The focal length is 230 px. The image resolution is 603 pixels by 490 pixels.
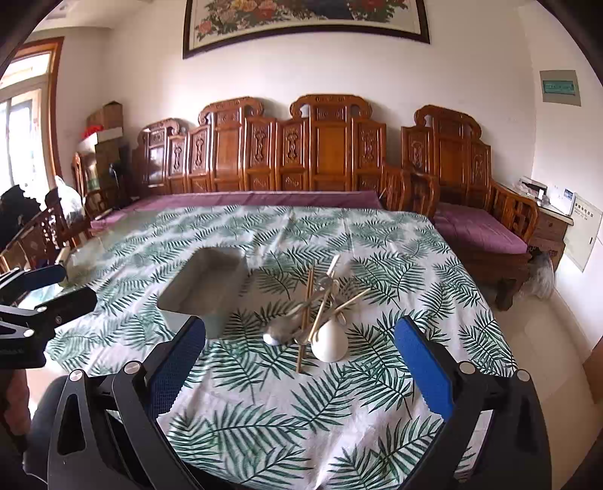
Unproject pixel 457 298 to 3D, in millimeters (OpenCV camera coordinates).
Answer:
(327, 91, 397)

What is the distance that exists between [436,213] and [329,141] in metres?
0.771

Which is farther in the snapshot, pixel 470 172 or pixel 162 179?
pixel 162 179

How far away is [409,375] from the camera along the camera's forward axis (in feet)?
0.877

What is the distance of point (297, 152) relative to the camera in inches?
54.42

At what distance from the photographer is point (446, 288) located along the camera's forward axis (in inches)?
16.91

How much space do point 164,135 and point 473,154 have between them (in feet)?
7.606

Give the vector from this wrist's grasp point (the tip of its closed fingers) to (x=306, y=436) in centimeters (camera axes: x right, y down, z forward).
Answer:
(0.7, 17.6, 8.1)

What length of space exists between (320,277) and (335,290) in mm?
57

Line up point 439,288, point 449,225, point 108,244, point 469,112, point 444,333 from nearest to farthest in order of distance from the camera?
point 444,333 → point 439,288 → point 108,244 → point 449,225 → point 469,112

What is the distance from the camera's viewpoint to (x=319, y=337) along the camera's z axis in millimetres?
323

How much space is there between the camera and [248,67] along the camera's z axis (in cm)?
120.2

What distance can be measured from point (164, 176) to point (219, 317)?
1.743m

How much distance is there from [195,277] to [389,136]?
1.413 meters

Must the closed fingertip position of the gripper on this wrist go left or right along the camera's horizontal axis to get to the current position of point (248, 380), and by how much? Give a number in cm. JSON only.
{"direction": "left", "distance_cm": 7.1}

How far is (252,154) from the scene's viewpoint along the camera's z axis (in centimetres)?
143.3

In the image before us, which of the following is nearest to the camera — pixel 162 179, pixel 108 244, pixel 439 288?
pixel 439 288

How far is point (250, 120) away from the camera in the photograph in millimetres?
1358

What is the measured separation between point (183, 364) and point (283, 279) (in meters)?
0.397

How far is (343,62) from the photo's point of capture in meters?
1.103

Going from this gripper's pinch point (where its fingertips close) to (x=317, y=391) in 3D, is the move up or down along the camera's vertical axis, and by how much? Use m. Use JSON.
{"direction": "down", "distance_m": 0.142}

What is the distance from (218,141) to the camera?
1442 millimetres

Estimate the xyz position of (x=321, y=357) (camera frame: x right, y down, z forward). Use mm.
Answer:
(30, 146, 308)

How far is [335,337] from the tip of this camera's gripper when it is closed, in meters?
0.213

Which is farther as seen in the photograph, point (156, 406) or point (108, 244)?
point (108, 244)

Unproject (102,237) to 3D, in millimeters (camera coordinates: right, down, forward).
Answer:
(-838, -72, 717)

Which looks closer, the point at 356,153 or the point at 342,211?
the point at 342,211
